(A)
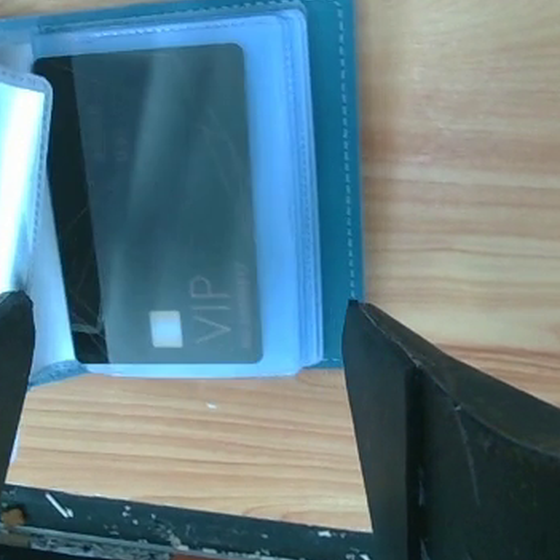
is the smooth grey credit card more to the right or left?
Left
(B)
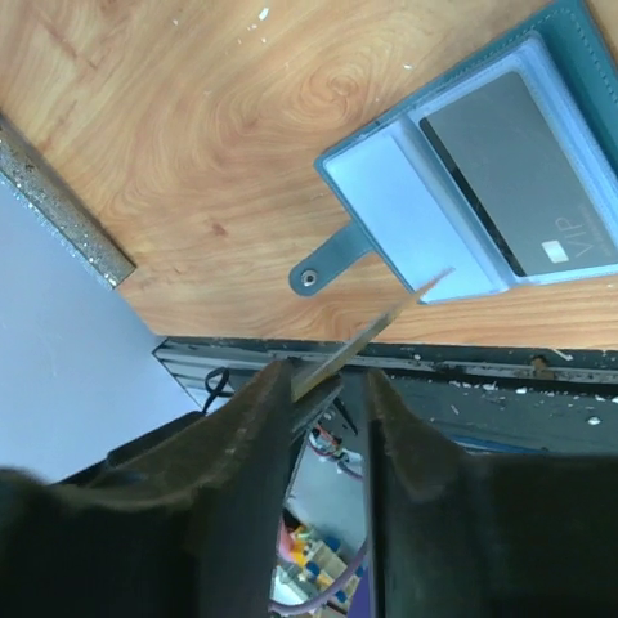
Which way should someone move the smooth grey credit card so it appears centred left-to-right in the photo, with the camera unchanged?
Left
